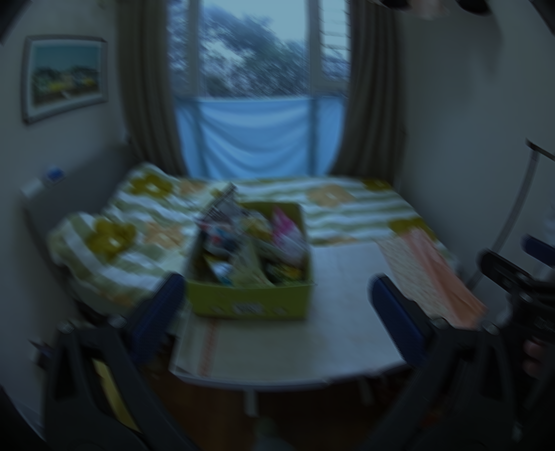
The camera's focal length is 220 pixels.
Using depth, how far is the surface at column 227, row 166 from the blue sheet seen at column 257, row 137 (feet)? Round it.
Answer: I'd say 1 foot.
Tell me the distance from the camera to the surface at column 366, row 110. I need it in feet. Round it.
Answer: Looks like 5 feet.
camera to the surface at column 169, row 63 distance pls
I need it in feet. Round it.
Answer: Its depth is about 4 feet.
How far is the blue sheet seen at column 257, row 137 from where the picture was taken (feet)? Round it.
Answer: 5 feet.
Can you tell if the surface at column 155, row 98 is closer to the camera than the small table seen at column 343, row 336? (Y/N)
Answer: N
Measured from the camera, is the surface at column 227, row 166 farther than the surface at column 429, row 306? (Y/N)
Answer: Y
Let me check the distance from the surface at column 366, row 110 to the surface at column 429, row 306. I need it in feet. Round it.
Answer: roughly 5 feet
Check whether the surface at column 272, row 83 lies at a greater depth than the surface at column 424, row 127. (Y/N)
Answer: Y
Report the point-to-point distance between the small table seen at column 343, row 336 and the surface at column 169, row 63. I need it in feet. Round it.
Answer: It comes to 7 feet.
